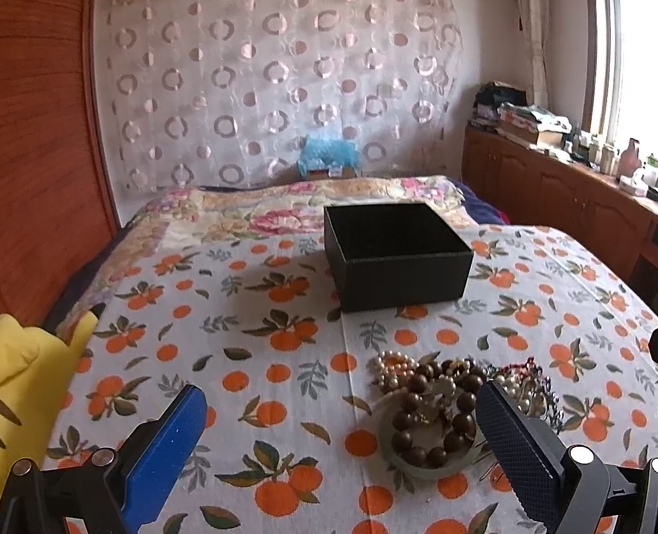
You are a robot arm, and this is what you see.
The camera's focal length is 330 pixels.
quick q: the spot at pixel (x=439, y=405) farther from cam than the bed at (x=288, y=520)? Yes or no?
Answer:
Yes
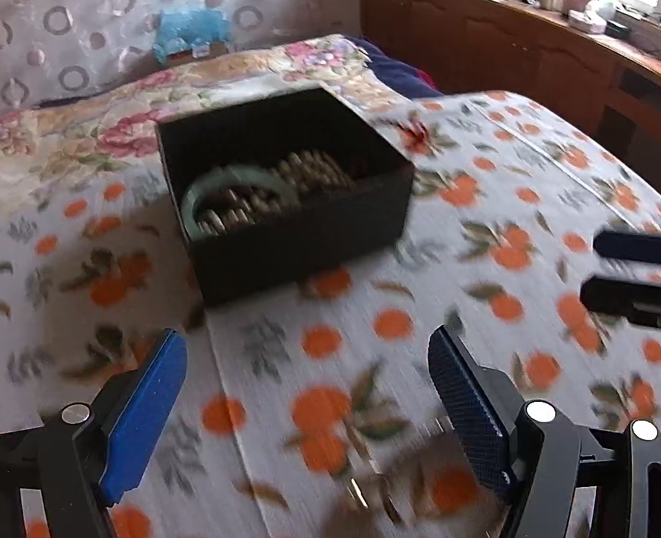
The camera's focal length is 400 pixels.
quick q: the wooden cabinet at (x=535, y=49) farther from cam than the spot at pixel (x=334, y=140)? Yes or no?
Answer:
Yes
